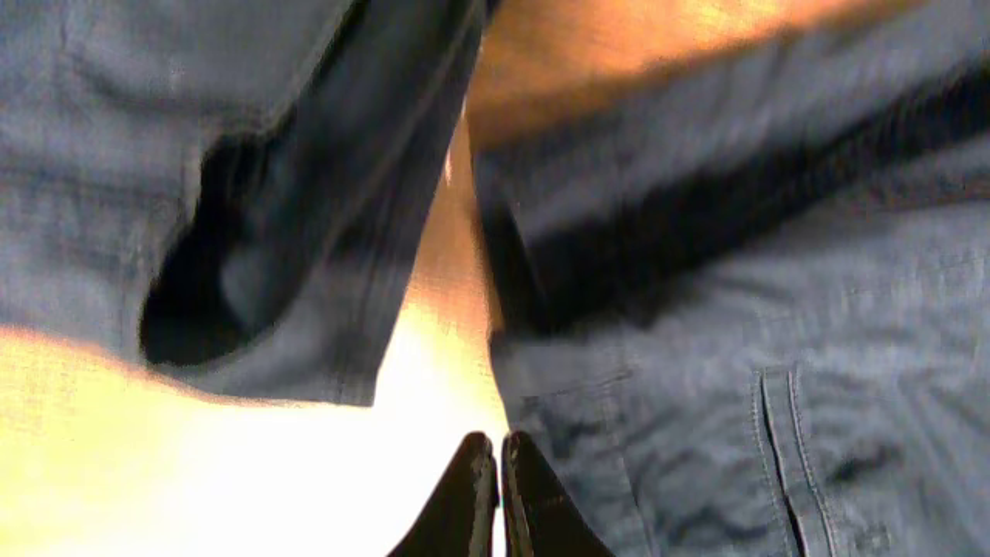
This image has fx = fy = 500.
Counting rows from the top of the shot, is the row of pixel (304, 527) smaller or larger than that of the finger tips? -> larger
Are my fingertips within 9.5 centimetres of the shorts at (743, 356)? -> no
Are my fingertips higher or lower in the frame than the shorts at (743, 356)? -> lower
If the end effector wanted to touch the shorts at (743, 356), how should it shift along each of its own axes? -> right 10.8 centimetres, down 5.6 centimetres, forward 11.3 centimetres
